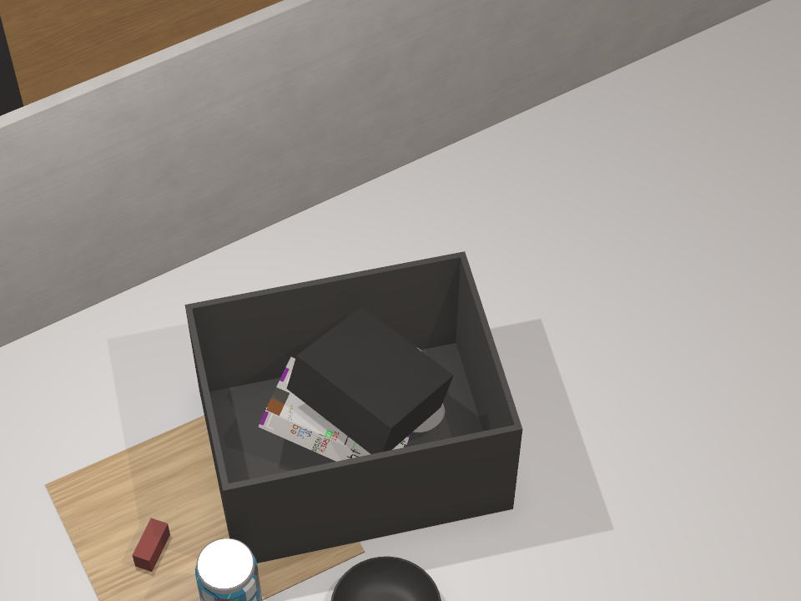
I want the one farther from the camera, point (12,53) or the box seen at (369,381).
point (12,53)
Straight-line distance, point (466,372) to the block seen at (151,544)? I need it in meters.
0.53 m
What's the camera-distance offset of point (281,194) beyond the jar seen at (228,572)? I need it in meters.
0.55 m
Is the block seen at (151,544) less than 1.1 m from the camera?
no
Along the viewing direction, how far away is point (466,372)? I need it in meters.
2.59 m
